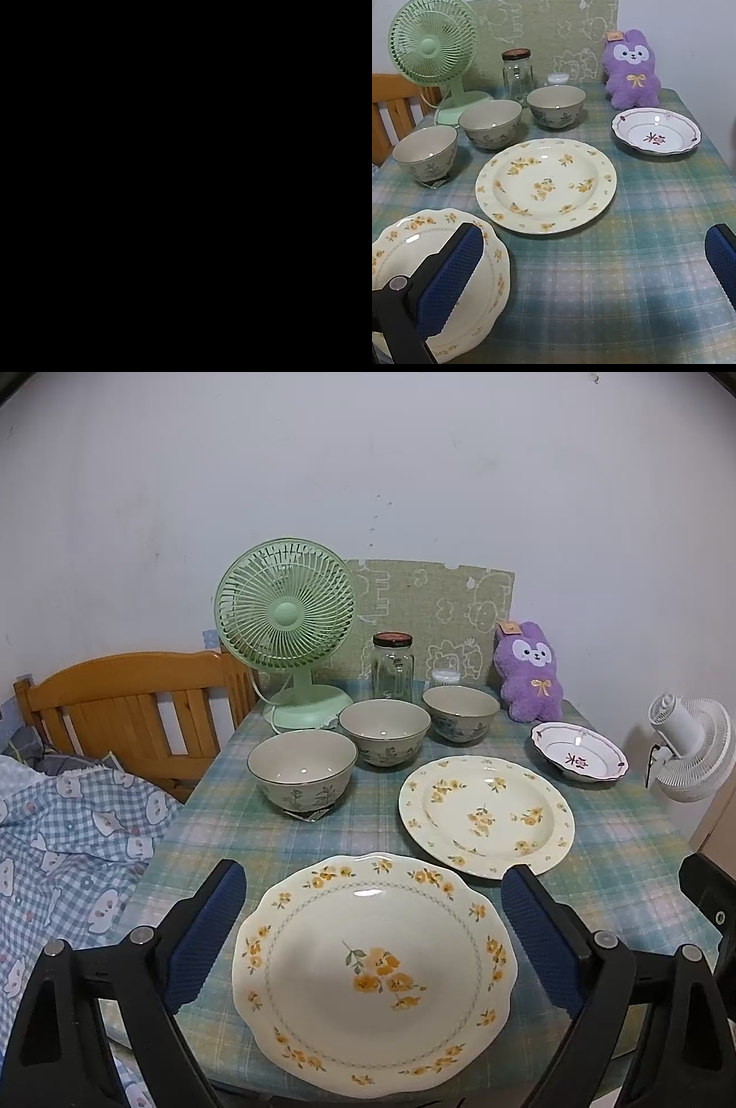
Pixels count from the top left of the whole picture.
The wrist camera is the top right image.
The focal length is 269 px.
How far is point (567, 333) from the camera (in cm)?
22.7
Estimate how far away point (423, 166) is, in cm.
35.2
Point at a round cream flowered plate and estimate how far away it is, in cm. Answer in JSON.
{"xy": [546, 184], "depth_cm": 41.2}
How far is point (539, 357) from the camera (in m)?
0.202
